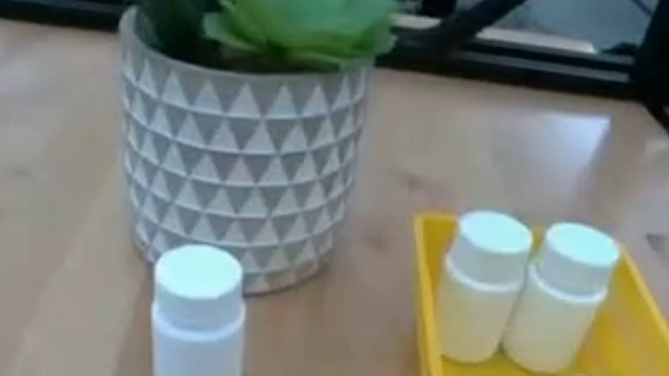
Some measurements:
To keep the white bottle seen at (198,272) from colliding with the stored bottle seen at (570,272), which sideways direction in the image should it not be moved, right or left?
right
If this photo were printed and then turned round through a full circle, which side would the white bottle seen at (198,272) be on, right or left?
left
